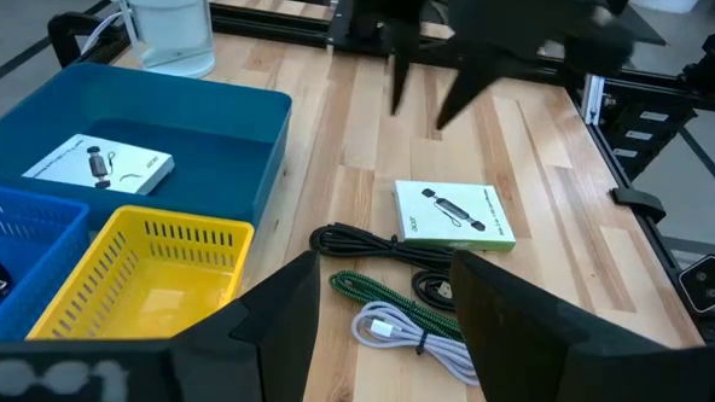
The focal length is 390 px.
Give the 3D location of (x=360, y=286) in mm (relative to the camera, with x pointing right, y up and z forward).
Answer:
(3, -76, 347)

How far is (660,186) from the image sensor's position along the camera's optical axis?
211.6cm

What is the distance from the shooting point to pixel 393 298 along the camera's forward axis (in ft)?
1.108

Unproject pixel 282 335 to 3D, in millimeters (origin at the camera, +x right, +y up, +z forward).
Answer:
(-13, -23, 67)

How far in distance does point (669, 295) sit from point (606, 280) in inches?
2.50

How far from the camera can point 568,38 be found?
0.690ft

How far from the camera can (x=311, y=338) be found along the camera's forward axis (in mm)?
91

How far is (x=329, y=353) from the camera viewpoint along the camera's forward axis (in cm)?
31.3

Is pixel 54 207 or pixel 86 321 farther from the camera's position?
pixel 54 207

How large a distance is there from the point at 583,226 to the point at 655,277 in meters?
0.084

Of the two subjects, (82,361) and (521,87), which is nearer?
(82,361)

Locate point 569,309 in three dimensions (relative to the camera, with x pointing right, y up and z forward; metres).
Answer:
(0.038, -0.020, 0.070)

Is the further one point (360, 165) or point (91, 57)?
point (91, 57)

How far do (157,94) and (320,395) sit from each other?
378mm

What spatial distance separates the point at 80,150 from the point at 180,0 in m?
0.225

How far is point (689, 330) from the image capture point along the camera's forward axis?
0.370m

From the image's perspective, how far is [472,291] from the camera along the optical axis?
90 mm

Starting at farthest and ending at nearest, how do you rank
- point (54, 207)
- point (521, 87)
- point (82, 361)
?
point (521, 87)
point (54, 207)
point (82, 361)

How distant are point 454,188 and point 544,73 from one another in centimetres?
39.2

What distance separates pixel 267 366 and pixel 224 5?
31.51 inches

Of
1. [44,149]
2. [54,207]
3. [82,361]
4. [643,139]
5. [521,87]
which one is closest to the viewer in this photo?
[82,361]

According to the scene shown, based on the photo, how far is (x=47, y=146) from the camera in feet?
1.334

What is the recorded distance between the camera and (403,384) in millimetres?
303
